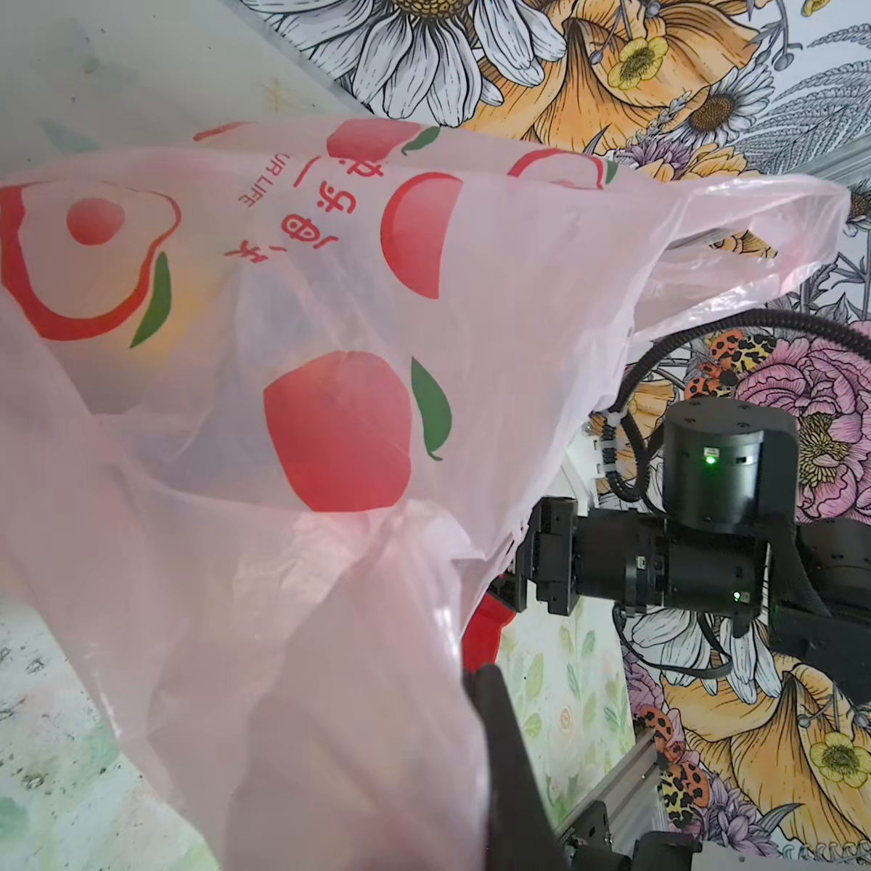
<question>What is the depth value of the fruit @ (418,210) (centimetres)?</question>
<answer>By my estimate, the fruit @ (418,210) is 20.8cm from the camera.</answer>
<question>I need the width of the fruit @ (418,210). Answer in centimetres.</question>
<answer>Side to side, the width of the fruit @ (418,210) is about 2.9cm.</answer>
